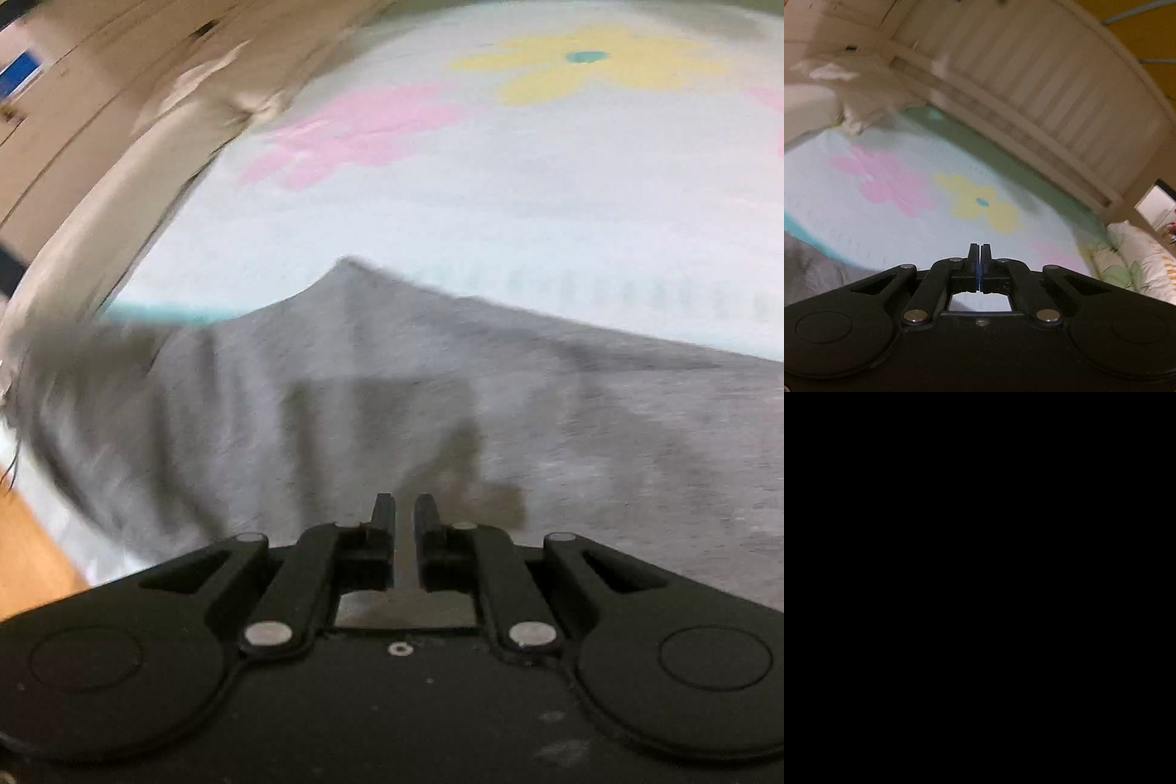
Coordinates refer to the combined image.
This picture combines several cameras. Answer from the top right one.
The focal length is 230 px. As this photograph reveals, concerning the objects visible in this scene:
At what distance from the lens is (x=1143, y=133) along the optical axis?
112.1 cm

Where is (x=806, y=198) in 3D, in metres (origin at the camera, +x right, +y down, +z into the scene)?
(-0.318, 0.004, 0.319)

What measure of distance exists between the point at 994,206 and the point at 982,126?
0.601m

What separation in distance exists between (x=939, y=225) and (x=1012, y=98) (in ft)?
2.984

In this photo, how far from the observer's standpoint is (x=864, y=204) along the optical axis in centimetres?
41.4

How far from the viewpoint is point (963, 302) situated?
0.377 m

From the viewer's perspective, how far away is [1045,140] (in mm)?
1234

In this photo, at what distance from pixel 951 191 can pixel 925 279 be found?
60.1 cm

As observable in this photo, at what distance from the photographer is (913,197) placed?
541mm

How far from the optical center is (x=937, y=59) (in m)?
1.035

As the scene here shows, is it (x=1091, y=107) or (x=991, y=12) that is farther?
(x=1091, y=107)

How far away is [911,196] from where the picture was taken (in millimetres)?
535

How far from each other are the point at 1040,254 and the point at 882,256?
0.504m

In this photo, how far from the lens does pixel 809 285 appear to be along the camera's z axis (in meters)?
0.201

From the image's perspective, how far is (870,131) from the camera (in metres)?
0.648

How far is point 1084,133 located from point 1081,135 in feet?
0.066

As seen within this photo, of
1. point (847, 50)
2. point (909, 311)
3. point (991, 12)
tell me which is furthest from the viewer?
point (991, 12)

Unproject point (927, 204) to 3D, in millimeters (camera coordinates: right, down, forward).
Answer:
(-130, 23, 551)

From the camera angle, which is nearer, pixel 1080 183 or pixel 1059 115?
pixel 1059 115

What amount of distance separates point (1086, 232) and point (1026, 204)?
46.5cm

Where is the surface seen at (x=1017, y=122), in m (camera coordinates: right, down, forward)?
(0.208, -0.410, 1.186)

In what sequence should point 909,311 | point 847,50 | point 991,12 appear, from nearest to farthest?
point 909,311
point 847,50
point 991,12

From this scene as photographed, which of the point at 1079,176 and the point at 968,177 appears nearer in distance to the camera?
the point at 968,177
